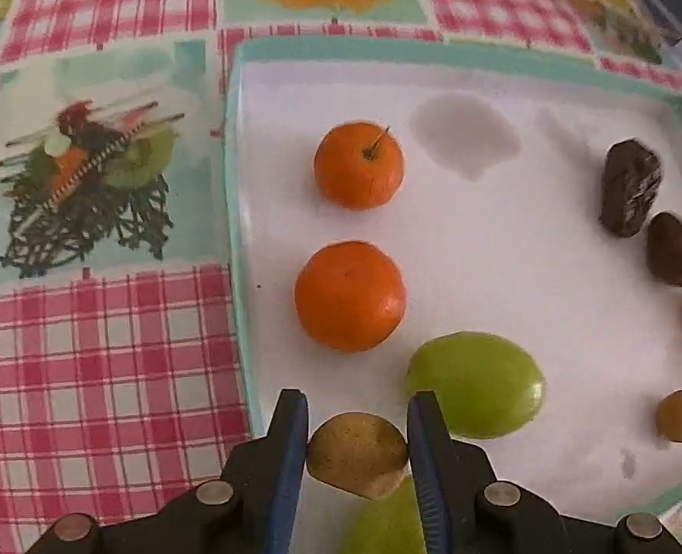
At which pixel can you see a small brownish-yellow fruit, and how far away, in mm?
(356, 453), 112 mm

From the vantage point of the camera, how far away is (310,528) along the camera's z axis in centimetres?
15.9

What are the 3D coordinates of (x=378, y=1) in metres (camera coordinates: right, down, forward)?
(0.021, -0.158, 0.239)

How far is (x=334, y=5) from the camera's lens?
0.231 meters

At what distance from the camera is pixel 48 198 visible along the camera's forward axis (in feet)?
0.581

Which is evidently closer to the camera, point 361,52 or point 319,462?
point 319,462

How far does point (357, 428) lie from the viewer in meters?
0.116

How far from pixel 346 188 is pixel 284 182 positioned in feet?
0.103

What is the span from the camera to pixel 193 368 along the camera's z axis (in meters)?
0.171

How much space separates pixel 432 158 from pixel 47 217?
176 millimetres

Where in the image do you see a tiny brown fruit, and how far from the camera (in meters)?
(678,413), 0.186 meters

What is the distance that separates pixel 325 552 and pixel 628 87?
298 mm

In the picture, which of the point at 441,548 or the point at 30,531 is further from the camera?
the point at 30,531

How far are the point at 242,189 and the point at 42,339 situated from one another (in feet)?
0.338

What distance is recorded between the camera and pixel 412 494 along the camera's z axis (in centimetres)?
14.2

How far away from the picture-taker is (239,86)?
0.184m

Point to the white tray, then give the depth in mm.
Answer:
(259, 136), 200 mm

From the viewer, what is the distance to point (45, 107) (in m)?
0.186

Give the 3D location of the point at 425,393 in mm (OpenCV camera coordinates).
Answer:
(21, 29, 116)

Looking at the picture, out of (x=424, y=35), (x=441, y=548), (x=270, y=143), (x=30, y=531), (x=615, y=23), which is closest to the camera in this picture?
(x=441, y=548)
